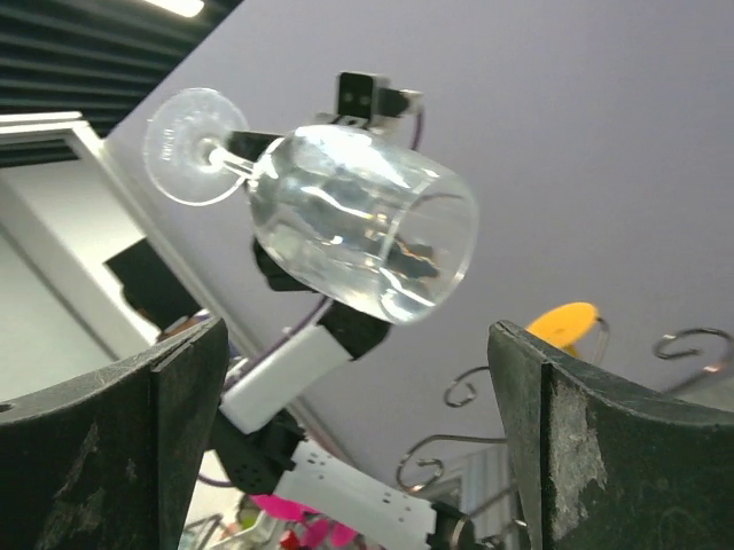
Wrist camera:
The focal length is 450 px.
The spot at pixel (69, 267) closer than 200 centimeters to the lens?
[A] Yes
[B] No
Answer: B
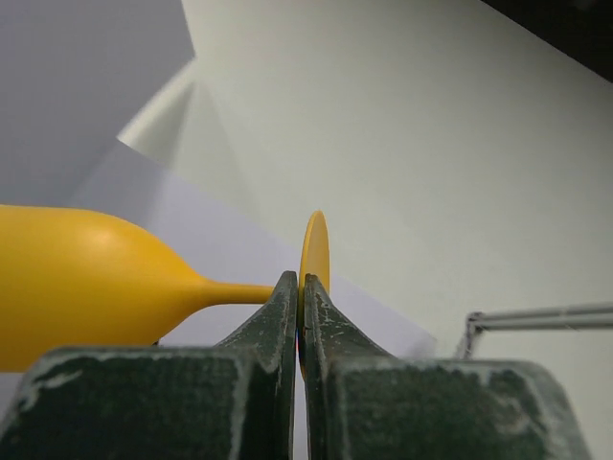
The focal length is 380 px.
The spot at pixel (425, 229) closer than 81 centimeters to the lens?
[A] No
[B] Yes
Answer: A
